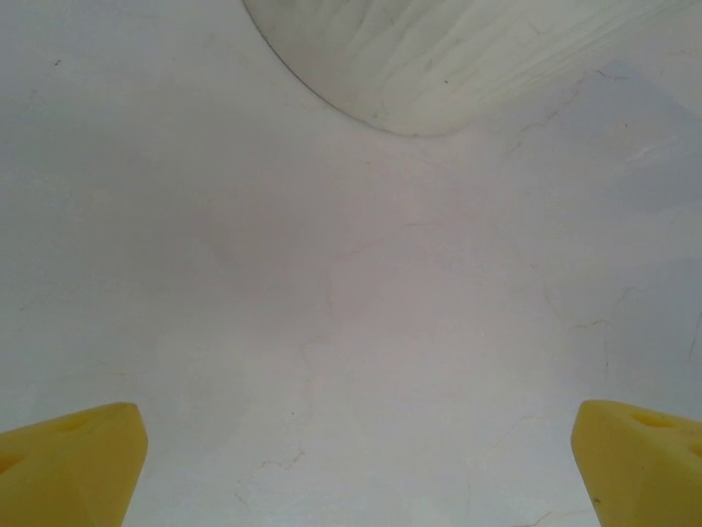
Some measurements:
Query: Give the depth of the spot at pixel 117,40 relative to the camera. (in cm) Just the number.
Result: 20.9
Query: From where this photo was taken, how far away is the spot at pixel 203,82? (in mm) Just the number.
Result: 225
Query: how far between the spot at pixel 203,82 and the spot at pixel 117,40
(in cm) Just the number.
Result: 4.2
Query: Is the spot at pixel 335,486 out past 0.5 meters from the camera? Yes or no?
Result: no
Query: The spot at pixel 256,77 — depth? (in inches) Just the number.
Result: 9.4
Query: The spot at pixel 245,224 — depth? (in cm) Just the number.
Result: 22.2
